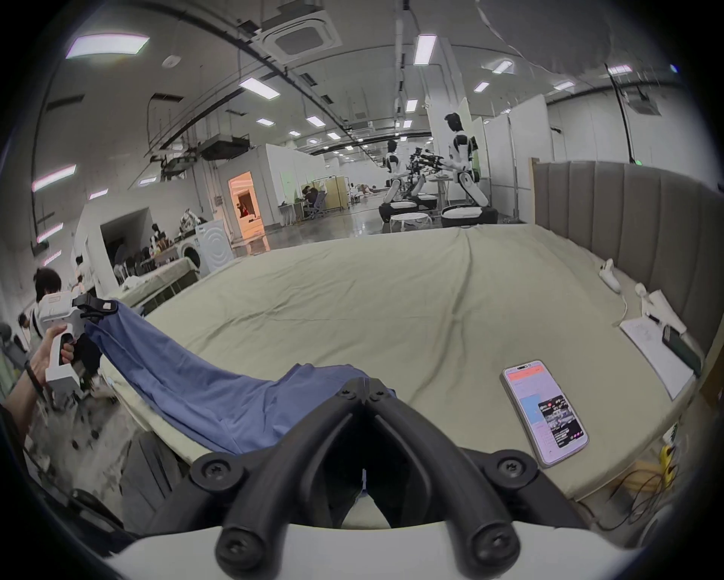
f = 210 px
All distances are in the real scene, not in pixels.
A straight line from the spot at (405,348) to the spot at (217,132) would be 953 centimetres long.
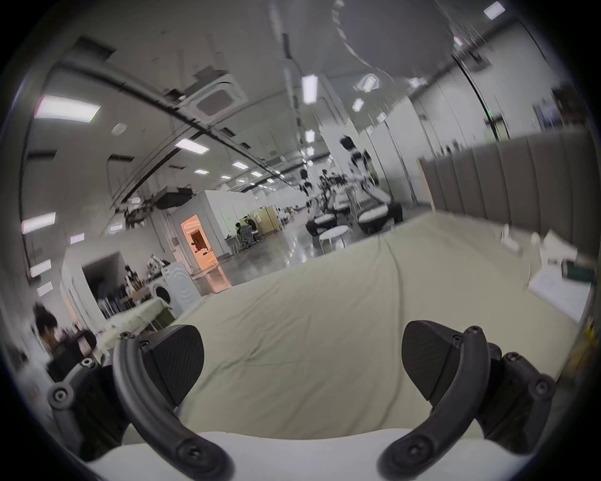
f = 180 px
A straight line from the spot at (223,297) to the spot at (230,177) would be 850 centimetres long.
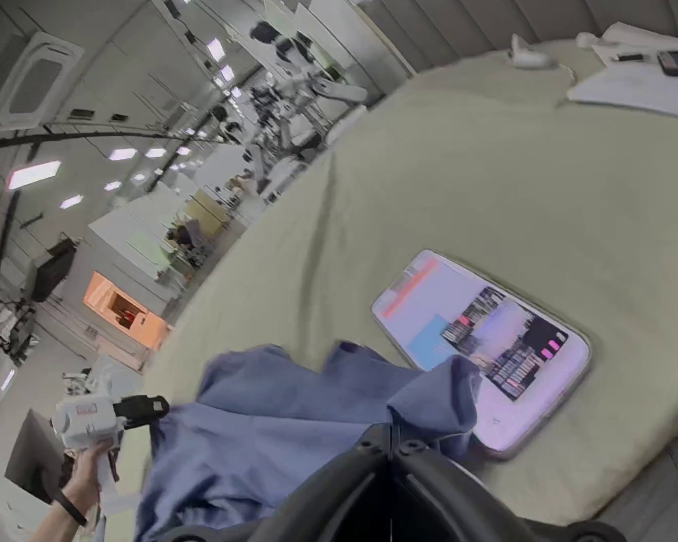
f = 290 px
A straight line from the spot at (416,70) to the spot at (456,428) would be 363 centimetres long.
